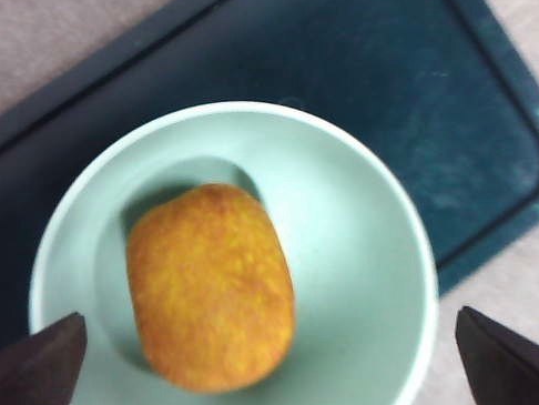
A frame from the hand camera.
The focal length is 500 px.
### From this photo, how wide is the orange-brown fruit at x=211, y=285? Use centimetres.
~5.4 cm

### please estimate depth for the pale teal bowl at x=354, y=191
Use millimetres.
~178 mm

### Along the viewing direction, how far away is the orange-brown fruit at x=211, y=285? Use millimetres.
~161 mm

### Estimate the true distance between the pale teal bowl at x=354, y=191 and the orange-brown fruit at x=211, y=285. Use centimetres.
~6.0 cm

